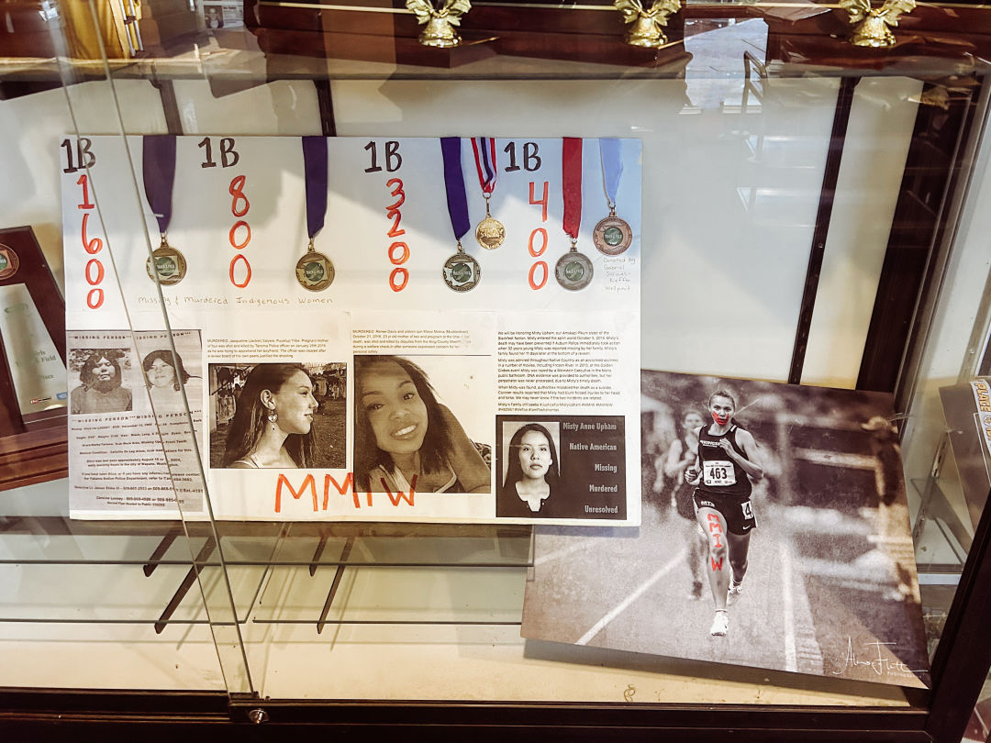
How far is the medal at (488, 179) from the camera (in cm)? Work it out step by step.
Edges: (485, 137), (491, 249)
Physical span ~ 13.8 cm
Apparent span = sqrt((491 - 485)**2 + (249 - 137)**2) = 112 px
Focal length ~ 720 px
Depth = focal length * physical span / apparent span = 720 * 13.8 / 112 = 88.7 cm
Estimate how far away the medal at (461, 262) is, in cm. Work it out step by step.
Edges: (459, 137), (462, 292)
Physical span ~ 19.2 cm
Apparent span = sqrt((462 - 459)**2 + (292 - 137)**2) = 155 px
Depth = focal length * physical span / apparent span = 720 * 19.2 / 155 = 89.2 cm
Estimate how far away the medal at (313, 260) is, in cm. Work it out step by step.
Edges: (315, 136), (315, 292)
Physical span ~ 19.3 cm
Apparent span = 292 - 136 = 156 px
Depth = focal length * physical span / apparent span = 720 * 19.3 / 156 = 89.1 cm
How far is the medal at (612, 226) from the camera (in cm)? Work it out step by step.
Edges: (613, 138), (612, 255)
Physical span ~ 14.6 cm
Apparent span = sqrt((613 - 612)**2 + (255 - 138)**2) = 117 px
Depth = focal length * physical span / apparent span = 720 * 14.6 / 117 = 89.8 cm
